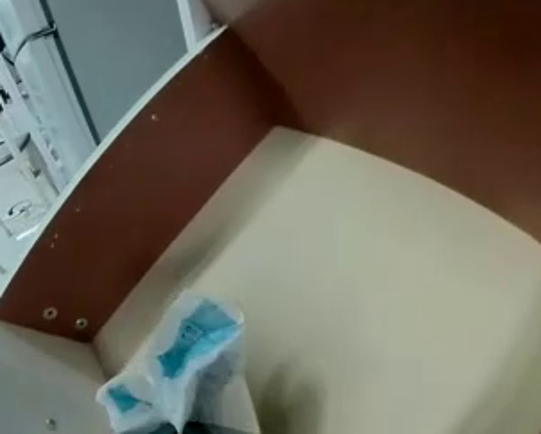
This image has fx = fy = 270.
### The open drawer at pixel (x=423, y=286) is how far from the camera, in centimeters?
Around 15.9cm

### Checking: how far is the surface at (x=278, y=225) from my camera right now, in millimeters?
Around 208mm

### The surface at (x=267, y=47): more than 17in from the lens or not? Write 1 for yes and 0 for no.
0

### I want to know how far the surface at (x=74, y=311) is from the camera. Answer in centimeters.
Around 17.2cm

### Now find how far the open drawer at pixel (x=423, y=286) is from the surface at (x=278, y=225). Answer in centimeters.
Around 10.4cm

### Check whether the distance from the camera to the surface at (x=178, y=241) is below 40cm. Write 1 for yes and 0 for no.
1

